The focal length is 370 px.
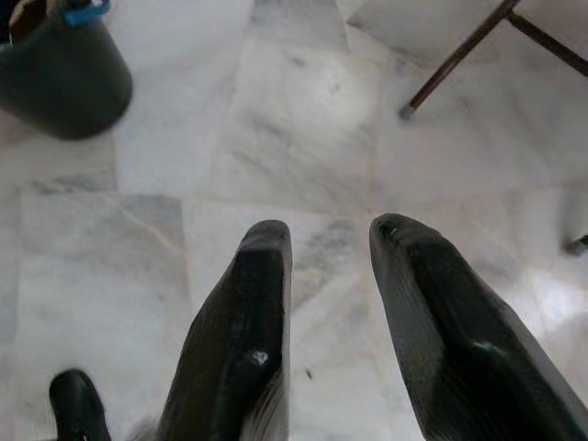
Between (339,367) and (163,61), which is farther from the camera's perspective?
(163,61)

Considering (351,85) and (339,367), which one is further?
(351,85)

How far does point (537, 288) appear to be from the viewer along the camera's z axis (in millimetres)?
724

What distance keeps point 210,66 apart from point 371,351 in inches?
26.93

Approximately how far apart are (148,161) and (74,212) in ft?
0.584

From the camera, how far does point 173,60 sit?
83.3cm

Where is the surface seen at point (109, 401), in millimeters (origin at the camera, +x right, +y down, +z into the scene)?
(-323, 326, 656)

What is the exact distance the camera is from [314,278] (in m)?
0.706

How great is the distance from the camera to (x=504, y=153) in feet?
2.732

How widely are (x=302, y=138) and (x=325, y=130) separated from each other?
5.3cm

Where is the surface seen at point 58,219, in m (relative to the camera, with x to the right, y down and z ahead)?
(-0.473, 0.003, 0.747)

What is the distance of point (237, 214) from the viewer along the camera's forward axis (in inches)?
29.02

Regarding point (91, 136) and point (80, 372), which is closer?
point (80, 372)

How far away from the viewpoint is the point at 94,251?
723 mm

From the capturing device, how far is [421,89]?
0.780 meters

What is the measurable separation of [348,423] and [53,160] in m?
0.796

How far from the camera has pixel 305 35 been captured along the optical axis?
0.847 meters

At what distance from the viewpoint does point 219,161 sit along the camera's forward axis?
2.515 ft

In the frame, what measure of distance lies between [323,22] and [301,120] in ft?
0.840

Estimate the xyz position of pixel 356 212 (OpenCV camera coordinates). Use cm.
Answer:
(12.9, -1.0, 74.5)

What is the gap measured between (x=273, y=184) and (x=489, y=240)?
0.460 metres
